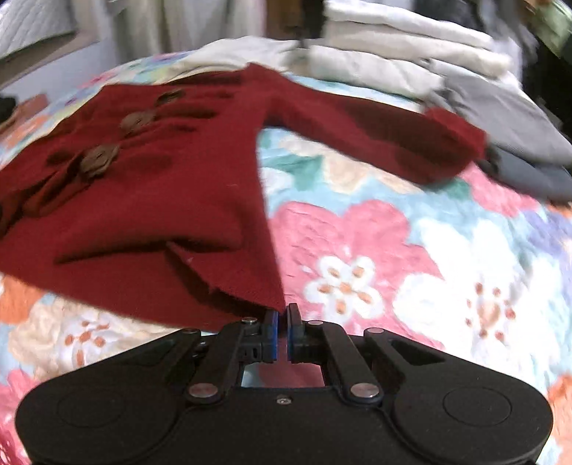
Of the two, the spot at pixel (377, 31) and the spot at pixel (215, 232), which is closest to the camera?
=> spot at pixel (215, 232)
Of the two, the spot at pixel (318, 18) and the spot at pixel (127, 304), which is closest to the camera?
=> spot at pixel (127, 304)
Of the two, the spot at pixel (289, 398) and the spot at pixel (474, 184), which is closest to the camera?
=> spot at pixel (289, 398)
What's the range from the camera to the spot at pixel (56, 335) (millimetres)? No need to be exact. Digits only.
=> 128
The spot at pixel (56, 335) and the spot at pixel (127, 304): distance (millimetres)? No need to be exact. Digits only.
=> 70
